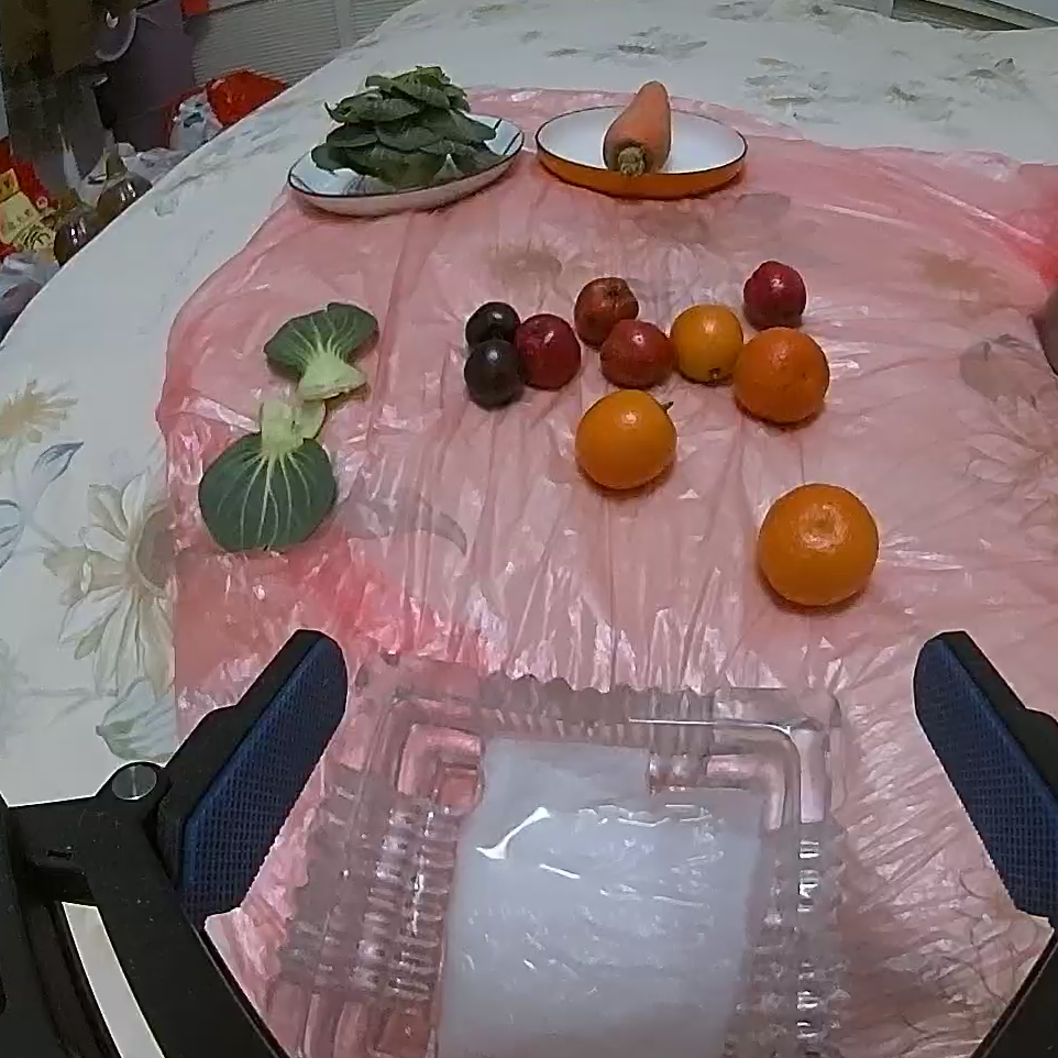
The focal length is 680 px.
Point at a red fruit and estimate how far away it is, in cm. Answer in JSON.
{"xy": [550, 348], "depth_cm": 31.1}
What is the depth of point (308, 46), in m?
1.66
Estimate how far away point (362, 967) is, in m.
0.14
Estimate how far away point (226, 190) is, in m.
0.49
